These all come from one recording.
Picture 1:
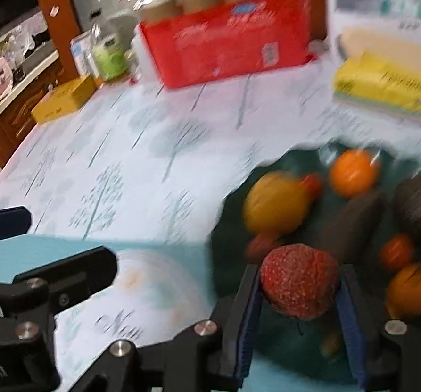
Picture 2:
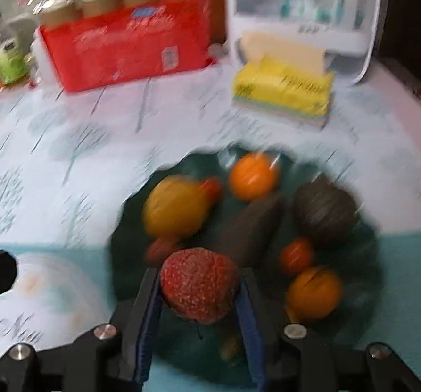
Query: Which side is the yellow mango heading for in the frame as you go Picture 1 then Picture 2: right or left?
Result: left
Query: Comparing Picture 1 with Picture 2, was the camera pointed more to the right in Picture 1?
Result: no
